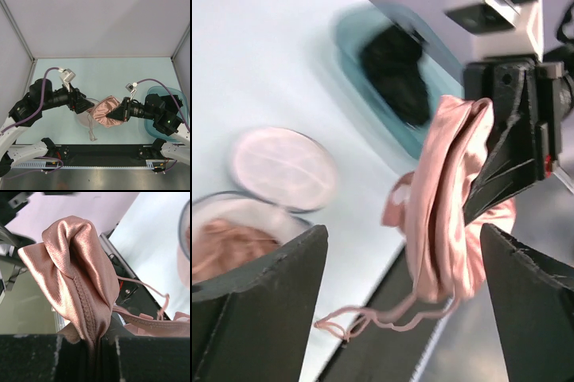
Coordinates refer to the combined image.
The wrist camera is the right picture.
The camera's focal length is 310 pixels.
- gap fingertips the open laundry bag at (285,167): 39.4 centimetres
